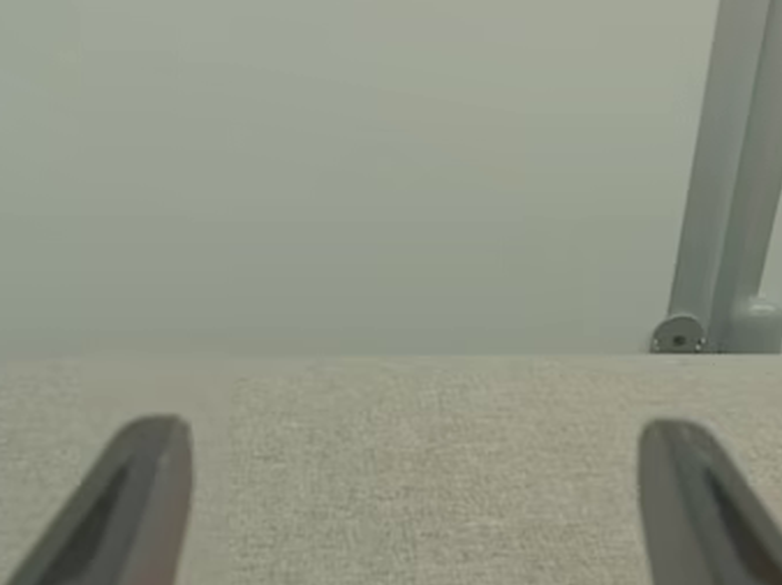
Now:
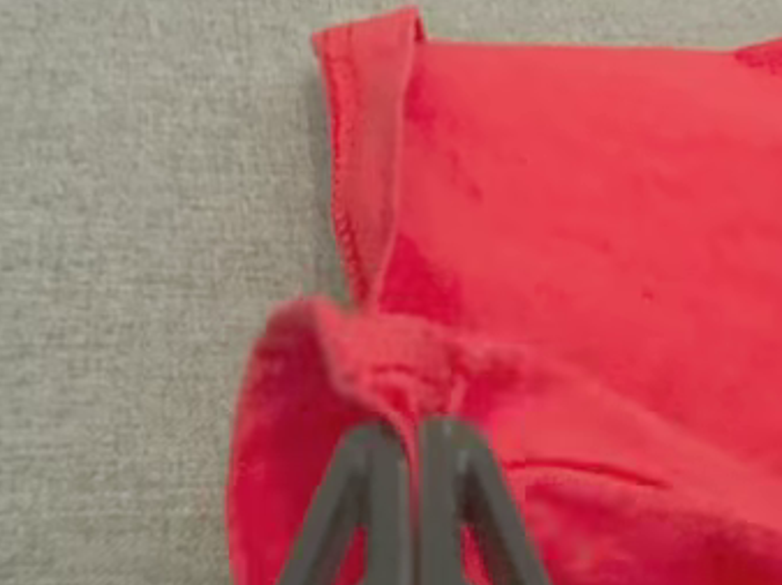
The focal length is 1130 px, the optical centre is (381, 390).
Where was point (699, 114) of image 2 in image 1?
hidden
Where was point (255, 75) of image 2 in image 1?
[419, 569]
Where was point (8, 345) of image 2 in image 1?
out of view
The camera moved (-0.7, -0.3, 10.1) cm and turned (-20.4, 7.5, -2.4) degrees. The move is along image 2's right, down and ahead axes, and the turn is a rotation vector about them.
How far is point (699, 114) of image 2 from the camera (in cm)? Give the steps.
Match in image 1: hidden, so can't triangulate
Estimated depth: about 22.7 cm
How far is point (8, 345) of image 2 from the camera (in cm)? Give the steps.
Match in image 1: out of view, so can't triangulate
Estimated depth: about 17.5 cm
